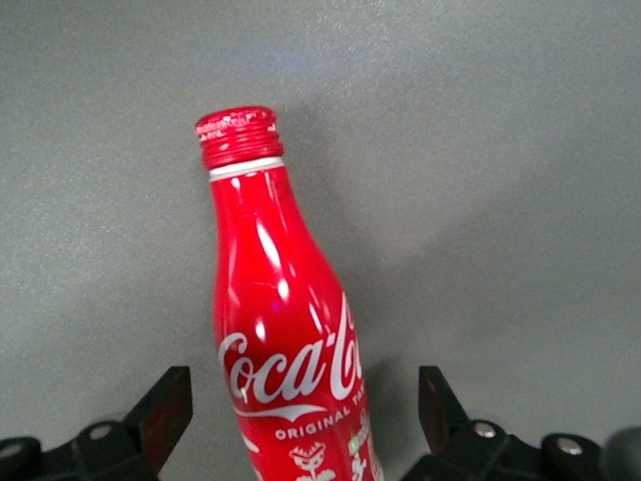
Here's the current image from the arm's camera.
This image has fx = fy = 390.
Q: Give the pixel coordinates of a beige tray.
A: There isn't a beige tray in this view.
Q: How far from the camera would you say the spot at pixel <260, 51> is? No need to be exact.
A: About 16 centimetres.
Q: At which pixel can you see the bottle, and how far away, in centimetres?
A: <290, 361>, 12 centimetres
